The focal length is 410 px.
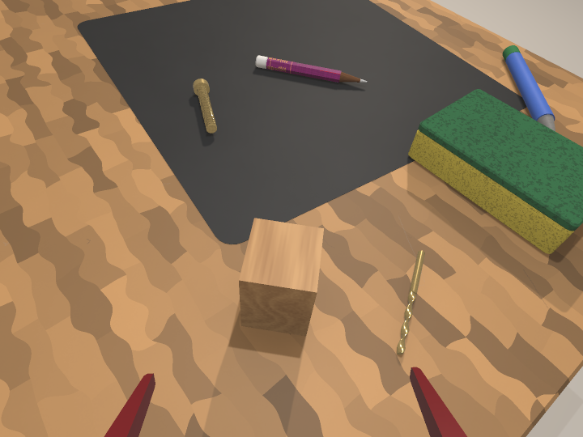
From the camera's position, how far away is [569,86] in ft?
1.23

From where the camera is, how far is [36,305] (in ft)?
0.68

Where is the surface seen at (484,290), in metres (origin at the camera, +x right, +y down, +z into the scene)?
(0.109, 0.041, 0.231)

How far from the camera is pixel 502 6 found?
2090 mm

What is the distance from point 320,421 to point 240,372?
42 millimetres

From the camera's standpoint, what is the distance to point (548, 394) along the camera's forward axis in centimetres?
19.7

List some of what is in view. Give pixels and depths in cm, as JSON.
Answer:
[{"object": "sponge", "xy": [506, 166], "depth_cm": 25.3}, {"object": "block", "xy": [280, 276], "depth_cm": 17.4}, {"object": "pencil", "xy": [305, 70], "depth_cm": 34.7}, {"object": "marker", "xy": [529, 87], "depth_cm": 34.6}, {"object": "bolt", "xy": [205, 105], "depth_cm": 30.2}]

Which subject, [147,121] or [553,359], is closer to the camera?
[553,359]

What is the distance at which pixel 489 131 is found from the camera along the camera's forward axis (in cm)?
27.4

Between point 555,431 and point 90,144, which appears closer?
point 90,144

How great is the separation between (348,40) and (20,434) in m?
0.39

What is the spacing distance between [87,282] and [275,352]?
0.350 ft

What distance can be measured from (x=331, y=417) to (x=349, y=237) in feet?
0.34

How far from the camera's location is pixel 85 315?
0.672 ft

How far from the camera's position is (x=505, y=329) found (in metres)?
0.22

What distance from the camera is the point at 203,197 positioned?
259 mm

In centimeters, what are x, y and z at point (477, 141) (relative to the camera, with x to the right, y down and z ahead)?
(12.1, -5.1, 26.6)

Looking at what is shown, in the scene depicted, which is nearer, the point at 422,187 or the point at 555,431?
the point at 422,187
